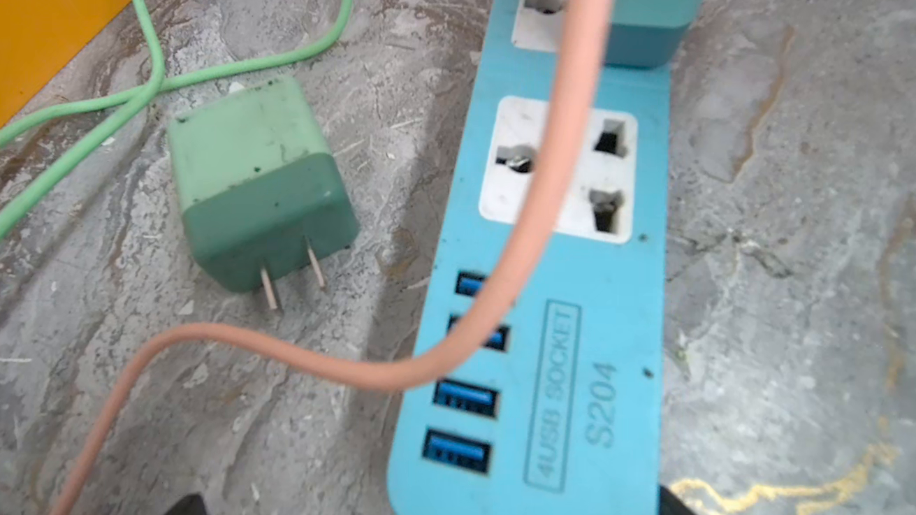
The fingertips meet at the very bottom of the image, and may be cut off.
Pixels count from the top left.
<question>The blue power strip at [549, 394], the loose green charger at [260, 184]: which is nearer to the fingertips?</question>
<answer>blue power strip</answer>
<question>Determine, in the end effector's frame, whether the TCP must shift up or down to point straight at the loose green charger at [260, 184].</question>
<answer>up</answer>
